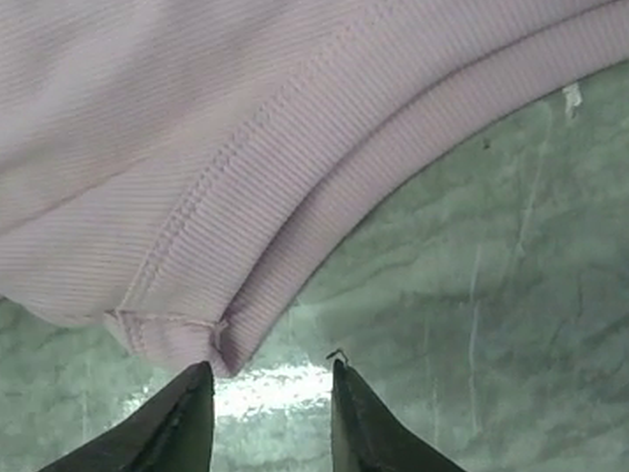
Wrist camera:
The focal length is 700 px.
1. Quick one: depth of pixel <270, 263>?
About 18.4 centimetres from the camera.
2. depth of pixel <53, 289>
18.0 centimetres, roughly.
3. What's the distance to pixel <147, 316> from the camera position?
Maybe 18.4 centimetres.
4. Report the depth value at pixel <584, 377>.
Looks like 17.2 centimetres.
